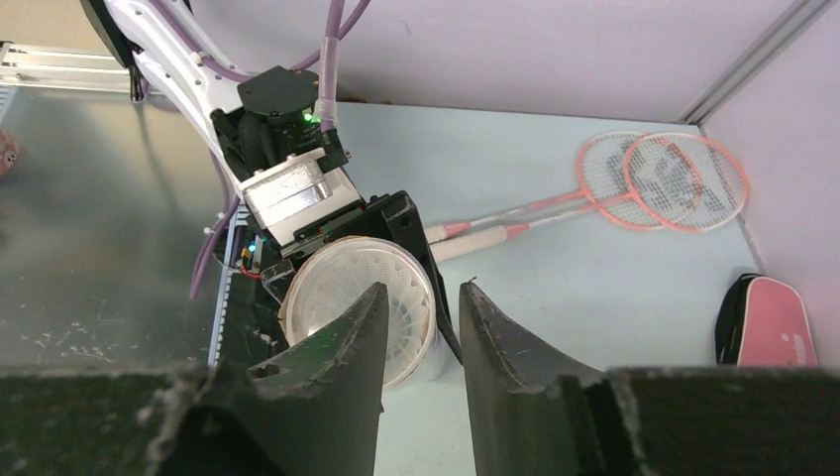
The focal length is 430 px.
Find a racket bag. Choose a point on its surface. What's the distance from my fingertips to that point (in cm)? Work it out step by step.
Where the fingertips would meet: pixel (421, 290), depth ≈ 14.9 cm
Racket bag: pixel (762, 332), depth ≈ 62.8 cm
Ahead = object depth − fingertip depth = 62.8 − 14.9 = 47.9 cm
Right of the fingertips ≈ 50.5 cm
Down from the fingertips ≈ 12.2 cm
Distance = √(ahead² + right² + down²) = √(47.9² + 50.5² + 12.2²) = 70.7 cm
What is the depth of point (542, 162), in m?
0.736
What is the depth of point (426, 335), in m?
0.154
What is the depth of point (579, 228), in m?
0.687
